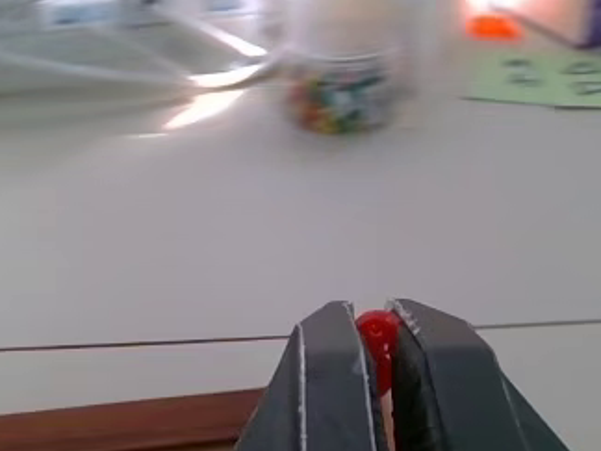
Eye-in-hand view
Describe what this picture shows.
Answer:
Dark gripper fingers hold a small red object near the edge of a white surface, with a blurry clear container of colorful items and green paper in the background.
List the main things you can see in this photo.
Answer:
Gripper fingers, red object, white surface, clear container, green paper
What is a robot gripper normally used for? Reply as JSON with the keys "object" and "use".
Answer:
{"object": "robot gripper", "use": "grasping and holding objects"}
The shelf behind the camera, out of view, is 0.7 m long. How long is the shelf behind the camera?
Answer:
The shelf behind the camera is 0.7 m long.
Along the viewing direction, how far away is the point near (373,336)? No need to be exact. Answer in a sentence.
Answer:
The camera is 9 cm from the point near (373,336).
